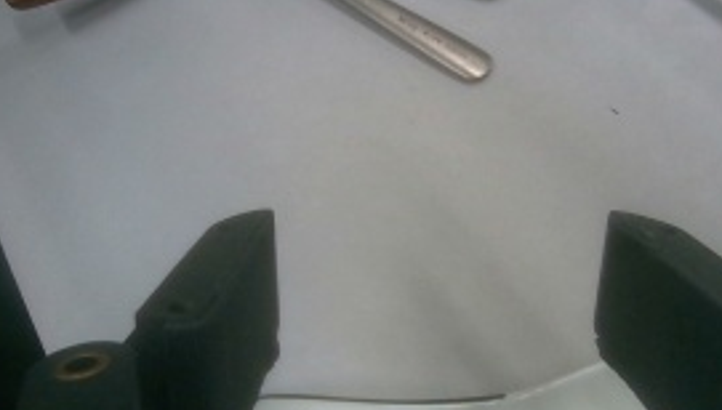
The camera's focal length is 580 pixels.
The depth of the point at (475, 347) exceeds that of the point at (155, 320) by 9.0 cm.
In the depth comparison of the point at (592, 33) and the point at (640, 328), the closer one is the point at (640, 328).
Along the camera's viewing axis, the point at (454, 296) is 16.6 cm out.
